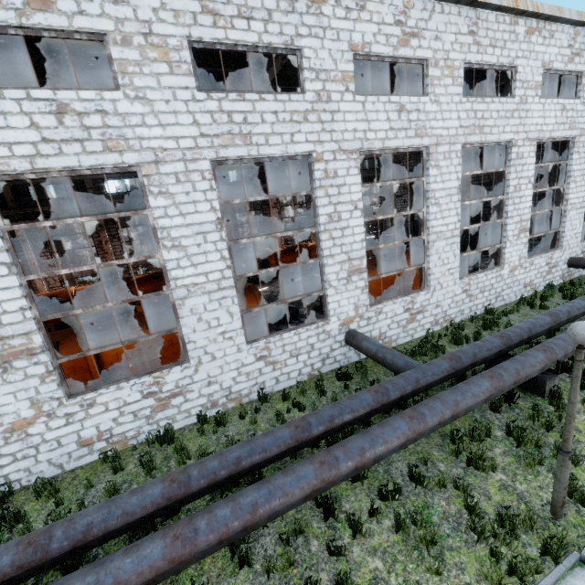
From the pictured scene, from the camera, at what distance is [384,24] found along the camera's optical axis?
8445 mm

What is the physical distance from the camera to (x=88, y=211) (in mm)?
20547

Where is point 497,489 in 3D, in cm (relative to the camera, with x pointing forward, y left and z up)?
(545, -382, -367)

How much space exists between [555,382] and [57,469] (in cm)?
1276

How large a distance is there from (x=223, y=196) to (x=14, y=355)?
19.9m

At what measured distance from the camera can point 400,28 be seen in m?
8.68

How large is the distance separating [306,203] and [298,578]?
1064 inches

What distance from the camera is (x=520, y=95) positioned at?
11.3 m

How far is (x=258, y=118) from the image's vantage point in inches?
297

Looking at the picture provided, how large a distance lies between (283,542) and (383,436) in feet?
8.01

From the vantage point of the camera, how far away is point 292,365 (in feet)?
31.0

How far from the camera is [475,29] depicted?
980cm

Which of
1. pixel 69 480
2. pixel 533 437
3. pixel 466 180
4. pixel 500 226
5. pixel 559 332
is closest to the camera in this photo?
pixel 533 437

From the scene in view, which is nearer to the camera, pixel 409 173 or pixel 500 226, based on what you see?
pixel 500 226

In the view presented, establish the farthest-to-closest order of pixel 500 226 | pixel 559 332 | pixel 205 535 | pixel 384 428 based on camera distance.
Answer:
1. pixel 500 226
2. pixel 559 332
3. pixel 384 428
4. pixel 205 535

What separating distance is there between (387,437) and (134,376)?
6333 millimetres

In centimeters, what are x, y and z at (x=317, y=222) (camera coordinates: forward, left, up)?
(897, -77, 214)

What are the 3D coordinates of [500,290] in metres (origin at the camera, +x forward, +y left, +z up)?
(13.16, -9.36, 0.10)

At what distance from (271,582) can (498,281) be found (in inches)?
537

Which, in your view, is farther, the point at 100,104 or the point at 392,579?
the point at 100,104

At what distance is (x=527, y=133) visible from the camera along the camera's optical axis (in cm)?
1188

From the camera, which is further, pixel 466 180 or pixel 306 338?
pixel 466 180

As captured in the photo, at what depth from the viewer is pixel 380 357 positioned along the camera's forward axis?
27.6 ft
